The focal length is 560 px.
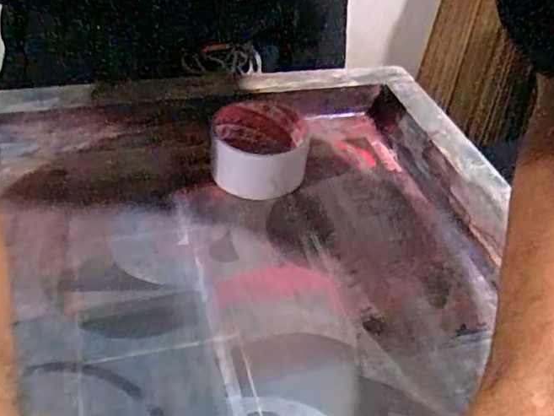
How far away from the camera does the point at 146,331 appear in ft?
1.173

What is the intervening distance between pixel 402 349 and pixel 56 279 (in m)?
0.238

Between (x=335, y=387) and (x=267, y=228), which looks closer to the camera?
(x=335, y=387)

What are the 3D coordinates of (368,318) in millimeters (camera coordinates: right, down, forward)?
(62, 75, 381)

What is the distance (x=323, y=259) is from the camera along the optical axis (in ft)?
1.351

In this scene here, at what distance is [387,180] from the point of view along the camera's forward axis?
0.497 m

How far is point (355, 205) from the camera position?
1.519 feet

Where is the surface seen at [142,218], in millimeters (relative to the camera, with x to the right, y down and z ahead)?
(-103, 8, 428)

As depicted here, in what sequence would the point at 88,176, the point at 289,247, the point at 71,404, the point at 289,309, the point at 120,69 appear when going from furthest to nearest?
the point at 120,69 → the point at 88,176 → the point at 289,247 → the point at 289,309 → the point at 71,404

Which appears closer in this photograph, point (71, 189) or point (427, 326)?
point (427, 326)

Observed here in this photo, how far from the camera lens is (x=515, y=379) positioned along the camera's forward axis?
0.249 m

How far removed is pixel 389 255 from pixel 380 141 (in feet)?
0.497

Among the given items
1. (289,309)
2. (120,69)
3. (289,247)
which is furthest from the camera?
(120,69)

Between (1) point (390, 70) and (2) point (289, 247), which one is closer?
(2) point (289, 247)

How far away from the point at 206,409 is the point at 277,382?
4.6 cm

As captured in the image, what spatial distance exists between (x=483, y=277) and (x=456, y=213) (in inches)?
2.49

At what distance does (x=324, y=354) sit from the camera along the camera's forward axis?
35.8 cm

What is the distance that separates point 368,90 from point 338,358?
0.948 ft

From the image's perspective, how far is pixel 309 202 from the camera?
461 millimetres

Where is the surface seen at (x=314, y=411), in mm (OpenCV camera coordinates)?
(22, 119, 330)

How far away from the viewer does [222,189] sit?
18.16 inches

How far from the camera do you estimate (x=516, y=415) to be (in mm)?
243

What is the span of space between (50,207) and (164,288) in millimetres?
127
